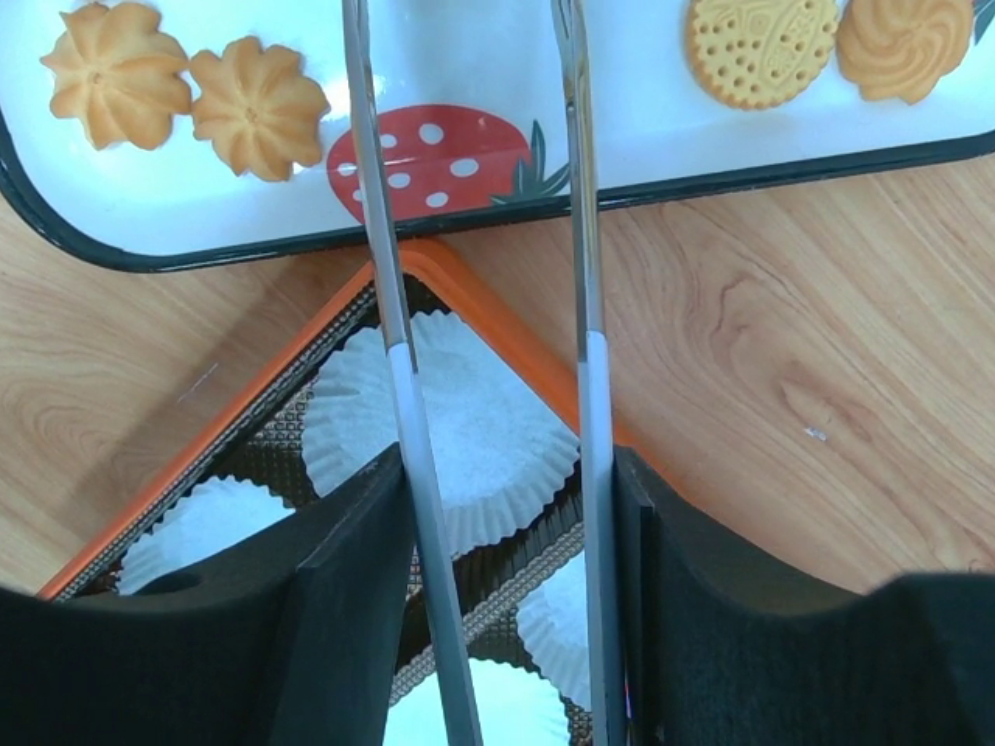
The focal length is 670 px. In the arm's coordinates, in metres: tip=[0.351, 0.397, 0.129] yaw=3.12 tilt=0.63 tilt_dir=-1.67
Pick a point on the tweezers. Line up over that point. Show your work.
Tweezers: at (380, 229)
Going straight down, the gripper lands at: (509, 363)
Offset right in the image ≈ -0.029 m
Offset up in the image ≈ 0.048 m
Image right, in the arm's axes = (cos(yaw), sin(yaw)) = (cos(3.12), sin(3.12)) = (-1.000, 0.022)
Image up, in the arm's axes = (-sin(yaw), cos(yaw)) = (-0.022, -1.000)
Move = offset right · image right + offset up · image up = -0.029 · (-1.000, 0.022) + 0.048 · (-0.022, -1.000) = (0.028, -0.049) m
New position = tip + move = (0.351, 0.397) + (0.028, -0.049) = (0.379, 0.348) m
Length of the move = √(0.028² + (-0.049)²) = 0.056 m
Lined up before the move (within 0.02 m)? 0.056 ≥ 0.02, so no
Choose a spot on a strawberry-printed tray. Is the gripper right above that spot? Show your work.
Strawberry-printed tray: at (146, 210)
Going straight down, the gripper lands at: (509, 363)
Offset right in the image ≈ -0.119 m
Offset up in the image ≈ 0.052 m
Image right, in the arm's axes = (cos(yaw), sin(yaw)) = (cos(3.12), sin(3.12)) = (-1.000, 0.022)
Image up, in the arm's axes = (-sin(yaw), cos(yaw)) = (-0.022, -1.000)
Move = offset right · image right + offset up · image up = -0.119 · (-1.000, 0.022) + 0.052 · (-0.022, -1.000) = (0.118, -0.055) m
New position = tip + move = (0.351, 0.397) + (0.118, -0.055) = (0.469, 0.342) m
Length of the move = √(0.118² + (-0.055)²) = 0.130 m
Lined up (within 0.02 m)? 0.130 ≥ 0.02, so no
